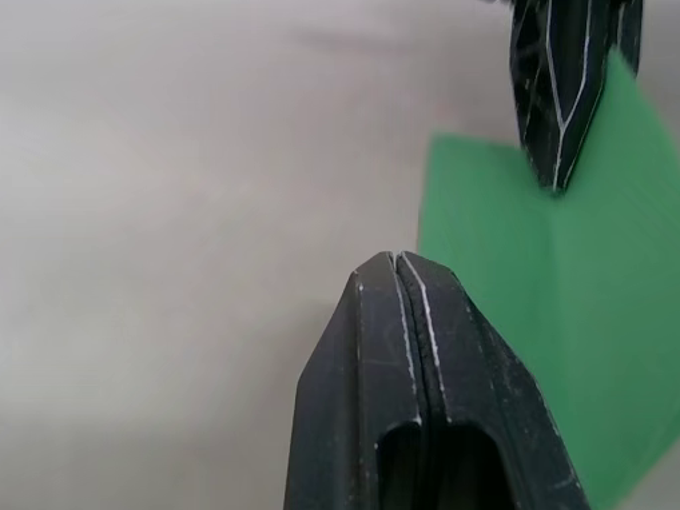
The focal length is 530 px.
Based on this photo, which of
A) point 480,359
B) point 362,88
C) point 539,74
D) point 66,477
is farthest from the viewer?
point 362,88

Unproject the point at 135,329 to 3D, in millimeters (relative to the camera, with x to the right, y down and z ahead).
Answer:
(-46, 17, 120)

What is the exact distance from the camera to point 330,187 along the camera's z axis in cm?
15.1

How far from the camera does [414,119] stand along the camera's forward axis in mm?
170

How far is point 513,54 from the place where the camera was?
145 mm

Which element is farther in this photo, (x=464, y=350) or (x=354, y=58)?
(x=354, y=58)

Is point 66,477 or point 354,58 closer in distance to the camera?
point 66,477

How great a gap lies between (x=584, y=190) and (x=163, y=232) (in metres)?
0.109

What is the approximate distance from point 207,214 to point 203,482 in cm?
6.9

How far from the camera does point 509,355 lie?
0.067m

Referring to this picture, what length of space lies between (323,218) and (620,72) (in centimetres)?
8.3

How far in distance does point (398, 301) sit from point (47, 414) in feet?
0.264

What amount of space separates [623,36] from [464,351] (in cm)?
10.8

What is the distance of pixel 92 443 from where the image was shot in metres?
0.105

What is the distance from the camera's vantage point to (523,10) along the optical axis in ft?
0.461

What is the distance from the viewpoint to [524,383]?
0.064 meters

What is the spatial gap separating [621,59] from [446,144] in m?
0.054

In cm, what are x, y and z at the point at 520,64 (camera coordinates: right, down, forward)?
(5.0, -5.3, 14.3)

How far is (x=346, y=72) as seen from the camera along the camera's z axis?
18.5 centimetres

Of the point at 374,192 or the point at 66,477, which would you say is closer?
the point at 66,477

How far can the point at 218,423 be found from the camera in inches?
4.23

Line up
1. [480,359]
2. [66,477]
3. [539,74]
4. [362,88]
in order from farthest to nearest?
[362,88]
[539,74]
[66,477]
[480,359]

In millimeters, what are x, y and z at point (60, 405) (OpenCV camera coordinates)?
(-57, 31, 109)
